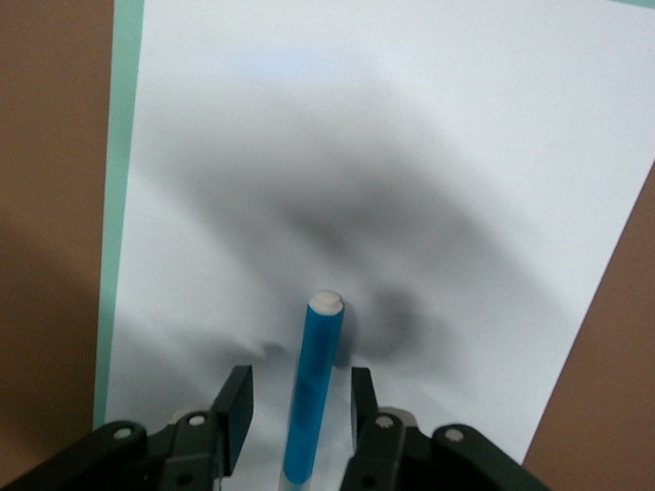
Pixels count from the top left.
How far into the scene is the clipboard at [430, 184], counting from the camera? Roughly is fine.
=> Around 164 millimeters.
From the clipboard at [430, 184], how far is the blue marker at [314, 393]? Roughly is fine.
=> Around 106 millimeters.
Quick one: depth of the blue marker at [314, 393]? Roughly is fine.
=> Around 180 millimeters.
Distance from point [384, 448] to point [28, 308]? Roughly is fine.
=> Around 194 millimeters.
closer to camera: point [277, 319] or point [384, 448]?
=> Point [384, 448].
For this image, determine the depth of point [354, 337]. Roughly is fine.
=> Around 185 millimeters.
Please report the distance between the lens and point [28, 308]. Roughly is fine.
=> Around 199 millimeters.
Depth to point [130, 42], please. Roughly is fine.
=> Around 161 millimeters.
